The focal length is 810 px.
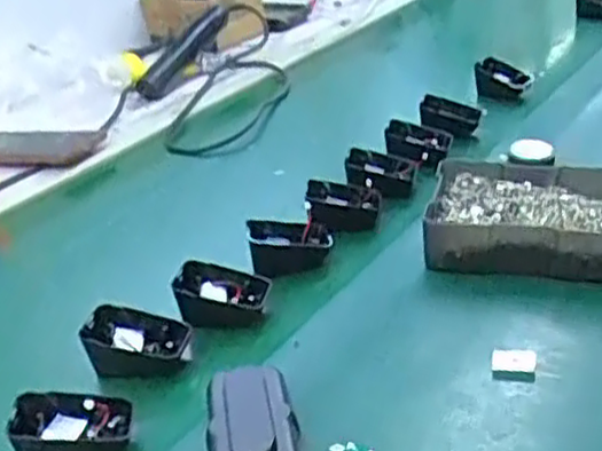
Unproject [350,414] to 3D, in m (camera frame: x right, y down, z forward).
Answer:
(0.031, 0.119, 0.509)

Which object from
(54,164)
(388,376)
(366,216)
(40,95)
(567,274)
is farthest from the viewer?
(40,95)

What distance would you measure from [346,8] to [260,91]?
50.6 cm

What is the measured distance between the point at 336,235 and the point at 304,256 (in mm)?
46

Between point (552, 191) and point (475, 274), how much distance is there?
0.114m

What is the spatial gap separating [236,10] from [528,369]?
0.952m

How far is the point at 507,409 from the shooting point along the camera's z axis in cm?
50.3

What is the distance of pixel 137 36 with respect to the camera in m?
1.343

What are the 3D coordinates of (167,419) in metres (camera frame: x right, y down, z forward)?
(-0.088, 0.130, 0.558)

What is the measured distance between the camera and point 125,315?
618 millimetres

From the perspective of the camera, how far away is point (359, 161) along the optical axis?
0.798m

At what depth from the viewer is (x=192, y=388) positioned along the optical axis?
58.5 cm

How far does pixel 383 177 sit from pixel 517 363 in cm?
30.0

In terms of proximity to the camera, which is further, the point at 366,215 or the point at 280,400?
the point at 366,215

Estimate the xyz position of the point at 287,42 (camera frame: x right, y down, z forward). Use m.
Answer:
(-0.021, -0.304, 1.372)

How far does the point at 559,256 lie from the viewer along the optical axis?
0.612 m

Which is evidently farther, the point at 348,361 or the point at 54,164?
the point at 54,164

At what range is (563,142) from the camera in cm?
97.4

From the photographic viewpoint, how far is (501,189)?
703mm

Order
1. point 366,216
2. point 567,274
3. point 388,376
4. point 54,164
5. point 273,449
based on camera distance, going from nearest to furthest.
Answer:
point 273,449 → point 388,376 → point 567,274 → point 366,216 → point 54,164

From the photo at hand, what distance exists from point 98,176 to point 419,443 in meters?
0.618

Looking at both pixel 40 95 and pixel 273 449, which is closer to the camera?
pixel 273 449

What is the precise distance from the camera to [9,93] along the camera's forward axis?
3.681 ft
